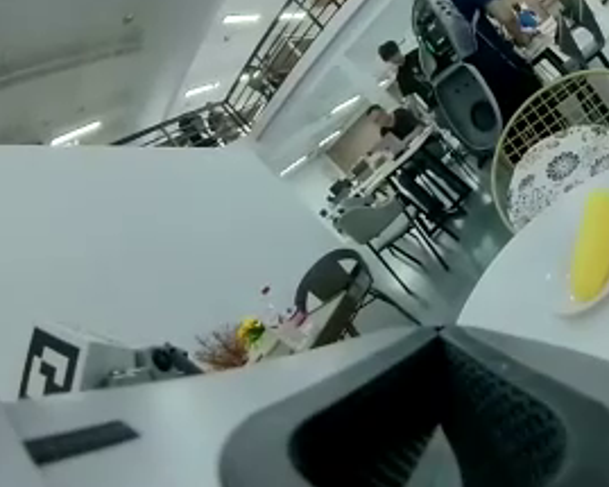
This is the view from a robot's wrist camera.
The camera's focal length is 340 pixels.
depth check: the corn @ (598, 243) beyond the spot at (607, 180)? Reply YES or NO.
NO
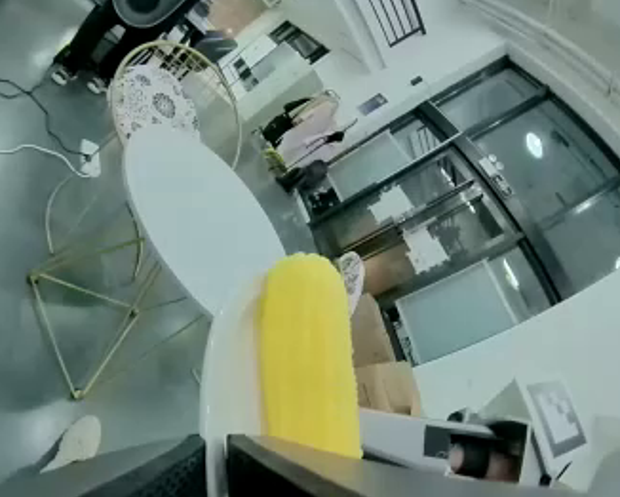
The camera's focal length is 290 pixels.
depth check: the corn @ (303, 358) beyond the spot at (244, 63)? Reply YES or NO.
NO
